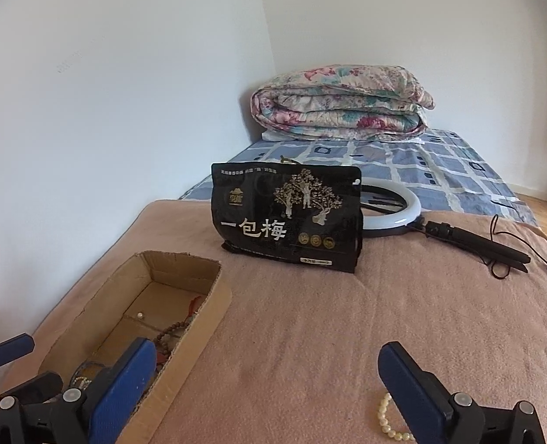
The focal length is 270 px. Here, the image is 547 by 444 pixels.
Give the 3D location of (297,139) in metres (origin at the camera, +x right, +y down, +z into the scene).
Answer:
(0.105, -0.360, 1.129)

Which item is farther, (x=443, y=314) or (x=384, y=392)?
(x=443, y=314)

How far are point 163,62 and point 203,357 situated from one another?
76.9cm

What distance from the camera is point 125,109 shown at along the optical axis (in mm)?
554

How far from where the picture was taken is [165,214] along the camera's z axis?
610 mm

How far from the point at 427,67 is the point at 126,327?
5.417 feet

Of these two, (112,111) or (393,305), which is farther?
(112,111)

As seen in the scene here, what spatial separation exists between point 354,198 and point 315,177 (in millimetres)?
59

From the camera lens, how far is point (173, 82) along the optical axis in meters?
0.696

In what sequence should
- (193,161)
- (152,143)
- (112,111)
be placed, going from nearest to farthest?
(112,111), (152,143), (193,161)

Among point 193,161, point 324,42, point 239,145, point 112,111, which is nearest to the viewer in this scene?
point 112,111

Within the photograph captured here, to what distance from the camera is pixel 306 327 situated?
11.86 inches

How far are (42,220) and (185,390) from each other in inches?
16.74

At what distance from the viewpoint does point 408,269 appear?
1.183 feet

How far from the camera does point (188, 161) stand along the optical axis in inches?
31.87

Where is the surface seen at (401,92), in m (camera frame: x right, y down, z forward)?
(0.473, -0.503, 0.844)

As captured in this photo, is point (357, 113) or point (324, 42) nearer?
point (357, 113)

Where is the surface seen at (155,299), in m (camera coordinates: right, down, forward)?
(-0.179, 0.114, 0.367)

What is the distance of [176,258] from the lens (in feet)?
1.194

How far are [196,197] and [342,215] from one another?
48.5 centimetres

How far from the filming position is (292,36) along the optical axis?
1.259 m

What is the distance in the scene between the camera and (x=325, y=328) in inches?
11.62

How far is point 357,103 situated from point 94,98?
89.8cm
